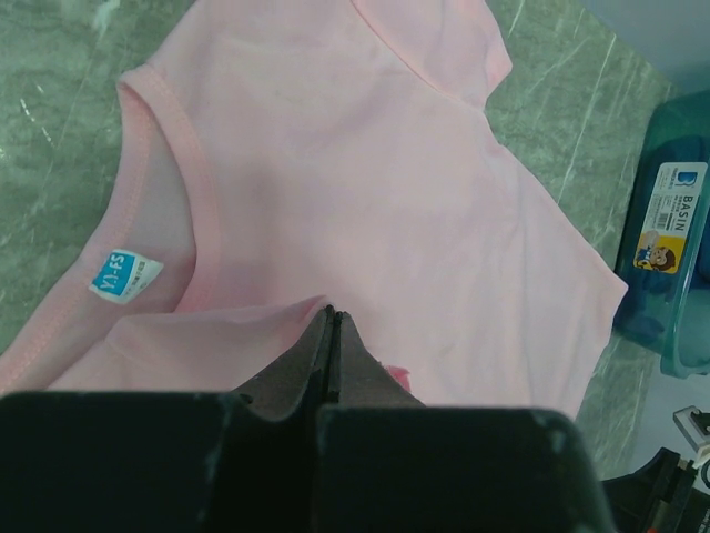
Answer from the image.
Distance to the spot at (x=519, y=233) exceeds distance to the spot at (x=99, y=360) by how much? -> about 18.9 cm
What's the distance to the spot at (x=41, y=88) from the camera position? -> about 18.5 cm
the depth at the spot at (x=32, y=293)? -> about 19.6 cm
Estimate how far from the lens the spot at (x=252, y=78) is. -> about 23.7 cm
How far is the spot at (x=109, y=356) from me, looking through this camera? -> about 21.9 cm
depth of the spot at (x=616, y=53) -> about 45.5 cm
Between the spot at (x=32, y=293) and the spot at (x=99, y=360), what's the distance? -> about 4.4 cm
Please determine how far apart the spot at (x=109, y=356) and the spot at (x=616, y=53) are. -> about 54.1 cm
